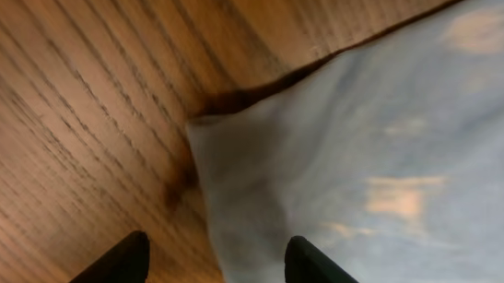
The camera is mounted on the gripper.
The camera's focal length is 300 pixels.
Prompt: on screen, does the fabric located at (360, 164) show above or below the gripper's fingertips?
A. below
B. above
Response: B

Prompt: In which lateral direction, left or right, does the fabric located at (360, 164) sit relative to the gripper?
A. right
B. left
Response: A

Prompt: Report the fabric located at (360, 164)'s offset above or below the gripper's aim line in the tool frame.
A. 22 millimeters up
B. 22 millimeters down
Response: A

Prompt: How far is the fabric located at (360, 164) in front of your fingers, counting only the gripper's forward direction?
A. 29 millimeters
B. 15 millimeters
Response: B

